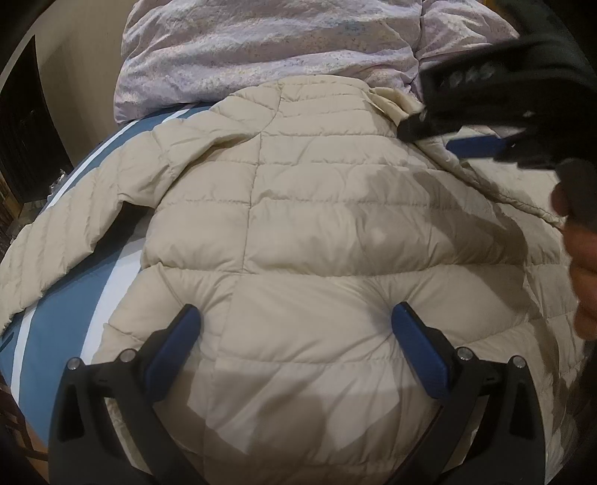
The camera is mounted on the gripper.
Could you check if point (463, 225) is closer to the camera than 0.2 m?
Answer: yes
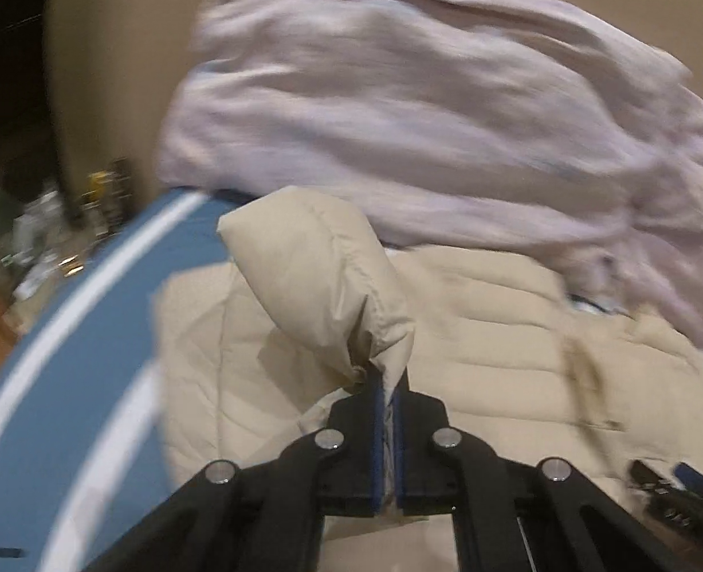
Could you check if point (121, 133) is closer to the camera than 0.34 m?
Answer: no
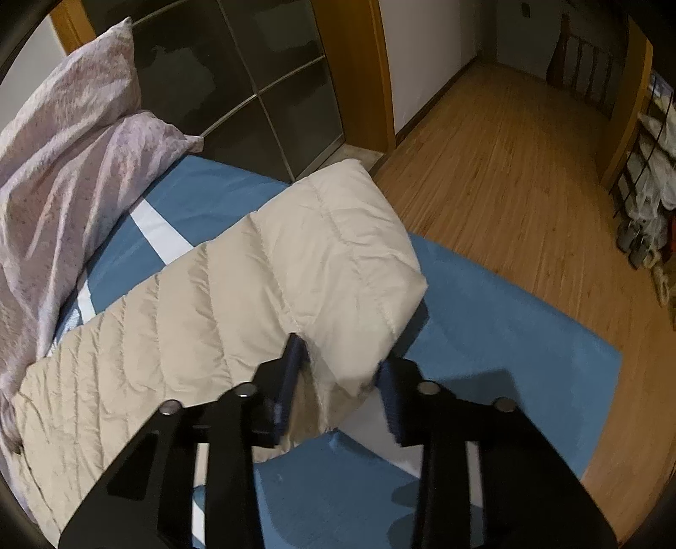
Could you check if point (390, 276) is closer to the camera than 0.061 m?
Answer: no
